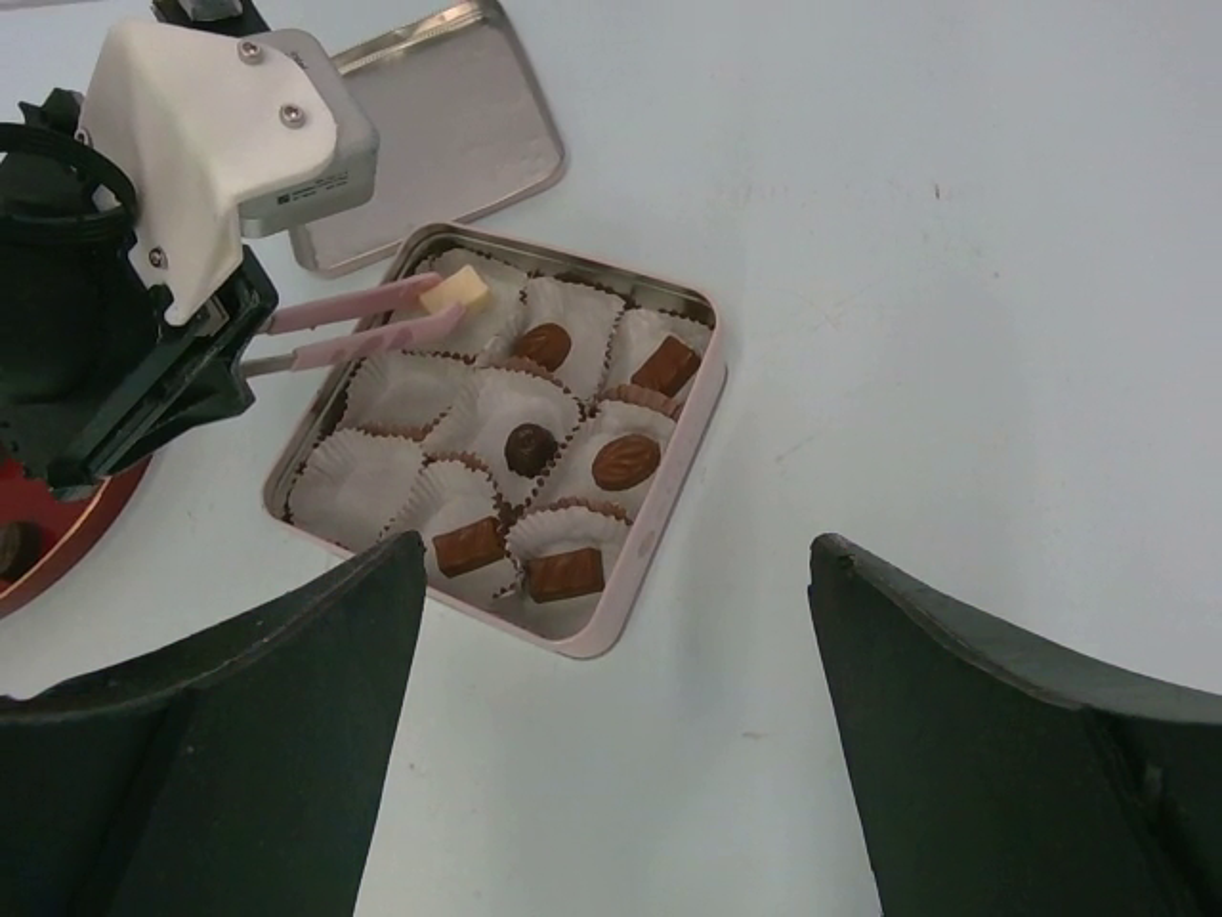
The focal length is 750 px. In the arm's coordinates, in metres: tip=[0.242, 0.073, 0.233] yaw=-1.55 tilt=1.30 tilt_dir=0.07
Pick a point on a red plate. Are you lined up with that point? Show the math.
Red plate: at (69, 526)
Going straight down, the gripper lands at: (704, 680)
Gap right in the image ≈ -0.364 m
Gap up in the image ≈ 0.095 m
Image right, in the arm's axes = (cos(yaw), sin(yaw)) = (cos(-1.55), sin(-1.55)) = (0.021, -1.000)
Image up, in the arm's axes = (-sin(yaw), cos(yaw)) = (1.000, 0.021)
Move = gap right * image right + gap up * image up = -0.364 * (0.021, -1.000) + 0.095 * (1.000, 0.021) = (0.087, 0.366) m
New position = tip + move = (0.242, 0.073) + (0.087, 0.366) = (0.329, 0.439) m
Length of the move = sqrt(0.087^2 + 0.366^2) = 0.376 m
Lined up (within 0.02 m)? 0.376 >= 0.02, so no
